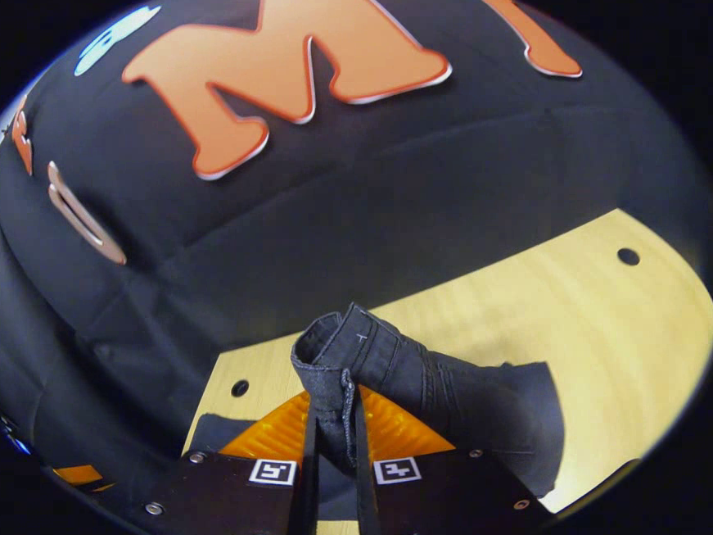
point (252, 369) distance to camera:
44.9 cm
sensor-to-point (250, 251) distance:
47.0 cm
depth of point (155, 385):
62.7 cm
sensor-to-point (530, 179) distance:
38.7 cm
